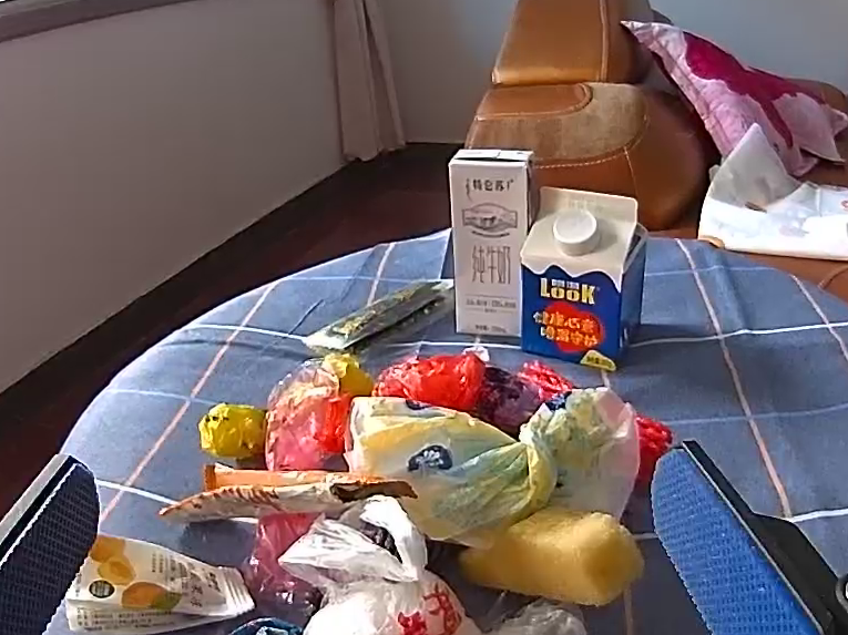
- Taking the white cap @ column 576, row 228 as reference, does the red plastic bag @ column 447, row 383 lie to the right or left of it in the picture?
- Left
- camera frame: the location of the tall white milk carton @ column 490, row 183 relative to the white cap @ column 576, row 228, as left/right, up/down, forward/back distances?
- Left: 0.050 m; up: 0.031 m; forward: 0.031 m
- Quick check: is the tall white milk carton @ column 490, row 183 more than 0.1 m wide? Return a boolean.
- False
- The red plastic bag @ column 447, row 383 stays where it is. Does the white cap @ column 576, row 228 need to move up or down in the image to get there?
- Down
